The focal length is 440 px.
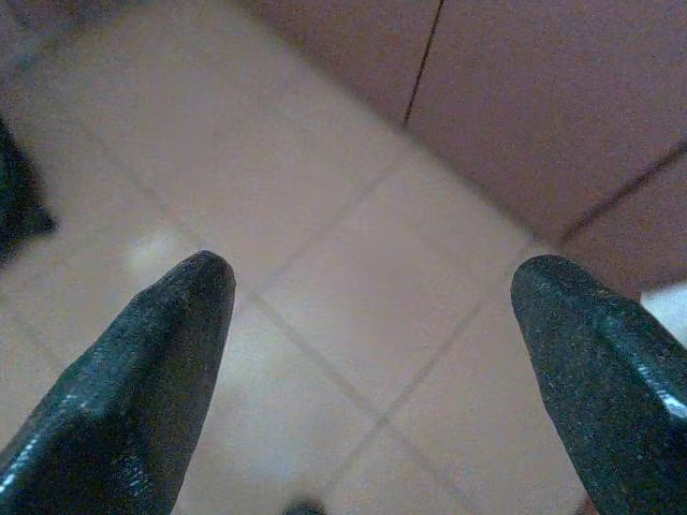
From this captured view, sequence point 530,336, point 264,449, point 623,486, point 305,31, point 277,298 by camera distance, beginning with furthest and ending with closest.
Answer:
1. point 305,31
2. point 277,298
3. point 264,449
4. point 530,336
5. point 623,486

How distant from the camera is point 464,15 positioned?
0.570 meters

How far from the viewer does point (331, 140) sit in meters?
0.879

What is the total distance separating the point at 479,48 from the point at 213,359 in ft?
2.041

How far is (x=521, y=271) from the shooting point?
0.314 feet

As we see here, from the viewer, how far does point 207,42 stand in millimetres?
956

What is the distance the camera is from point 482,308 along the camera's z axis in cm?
76.6

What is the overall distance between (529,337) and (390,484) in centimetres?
65.2

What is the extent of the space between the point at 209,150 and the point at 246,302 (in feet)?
1.074

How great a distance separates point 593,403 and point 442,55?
0.665 m

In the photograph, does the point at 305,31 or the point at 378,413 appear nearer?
the point at 378,413

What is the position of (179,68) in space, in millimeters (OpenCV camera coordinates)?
(-358, -403, 931)

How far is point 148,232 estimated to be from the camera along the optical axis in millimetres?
819

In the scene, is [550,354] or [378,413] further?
[378,413]

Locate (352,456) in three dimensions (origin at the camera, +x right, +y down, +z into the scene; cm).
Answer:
(1.1, 31.3, 66.7)

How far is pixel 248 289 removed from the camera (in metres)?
0.766

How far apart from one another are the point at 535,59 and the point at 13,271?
0.937 meters

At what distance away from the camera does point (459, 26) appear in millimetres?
585

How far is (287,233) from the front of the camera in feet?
2.660

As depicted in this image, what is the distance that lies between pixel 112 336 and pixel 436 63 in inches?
27.55

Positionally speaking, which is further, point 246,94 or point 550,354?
point 246,94

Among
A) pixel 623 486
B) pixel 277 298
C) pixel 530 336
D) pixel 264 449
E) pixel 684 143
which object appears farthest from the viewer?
pixel 277 298

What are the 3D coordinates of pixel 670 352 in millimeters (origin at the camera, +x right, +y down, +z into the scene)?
(46, 14, 61)
